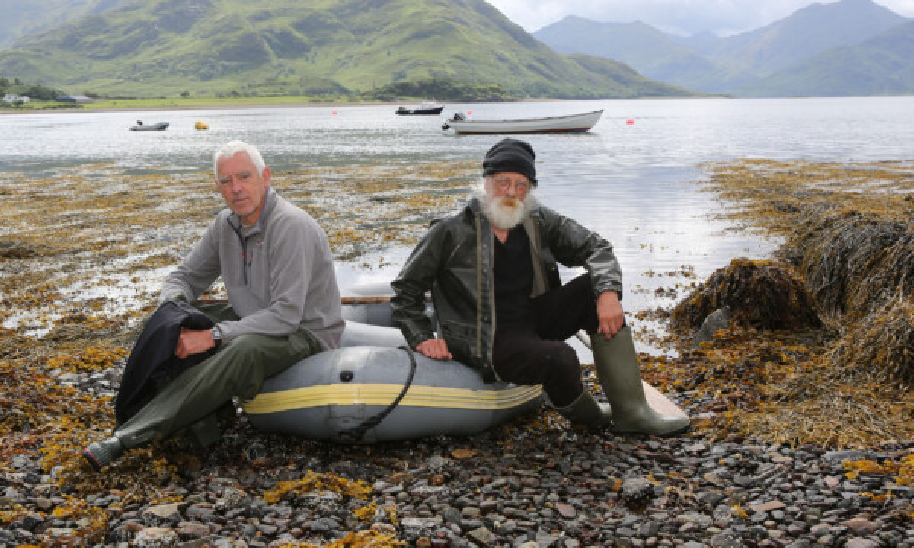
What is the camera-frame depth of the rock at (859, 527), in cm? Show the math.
Edge pixels: (843, 524), (879, 525)
Actual size across the line of sight ~ 20.8 cm
Size in pixels = sqrt((879 - 843)**2 + (525 - 524)**2) = 36 px
Focal length ~ 700 px
Distance = focal length * actual size / size in pixels = 700 * 20.8 / 36 = 404.4 cm
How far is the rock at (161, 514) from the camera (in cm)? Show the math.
Edge pixels: (141, 515), (181, 514)
Actual size across the line of sight ~ 25.8 cm
Size in pixels = sqrt((181 - 141)**2 + (515 - 514)**2) = 40 px
Distance = focal length * actual size / size in pixels = 700 * 25.8 / 40 = 451.5 cm
